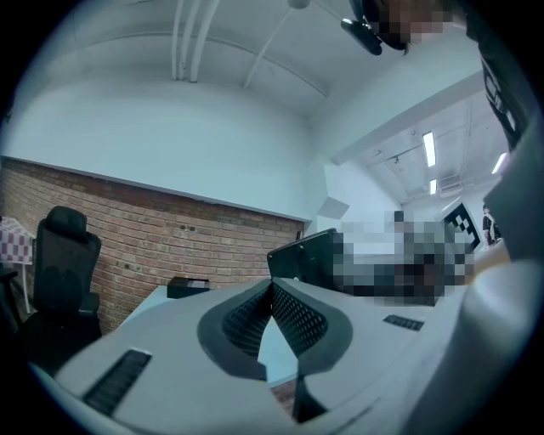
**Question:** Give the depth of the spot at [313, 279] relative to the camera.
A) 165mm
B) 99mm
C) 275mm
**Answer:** A

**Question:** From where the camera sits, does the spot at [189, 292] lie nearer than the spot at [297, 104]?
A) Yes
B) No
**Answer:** A

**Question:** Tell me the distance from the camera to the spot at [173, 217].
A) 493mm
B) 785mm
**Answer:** B

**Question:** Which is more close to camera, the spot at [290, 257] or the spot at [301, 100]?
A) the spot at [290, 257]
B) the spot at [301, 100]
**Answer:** A

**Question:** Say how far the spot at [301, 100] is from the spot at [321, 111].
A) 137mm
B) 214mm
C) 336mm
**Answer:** C

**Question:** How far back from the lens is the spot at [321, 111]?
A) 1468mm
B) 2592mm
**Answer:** A

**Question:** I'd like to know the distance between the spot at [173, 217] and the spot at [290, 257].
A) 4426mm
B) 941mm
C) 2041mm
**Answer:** B

